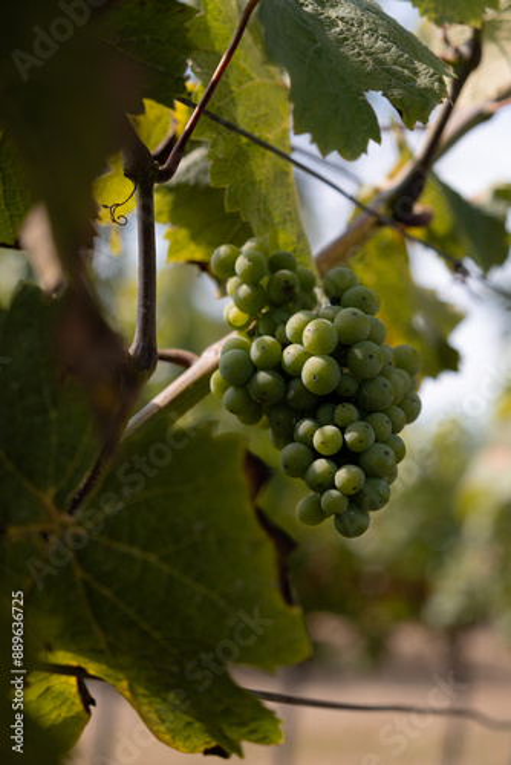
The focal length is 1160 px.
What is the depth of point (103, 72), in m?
0.354
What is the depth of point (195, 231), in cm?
59.9
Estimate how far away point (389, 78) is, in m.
0.479
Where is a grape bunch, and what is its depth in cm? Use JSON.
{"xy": [315, 380], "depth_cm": 45.5}
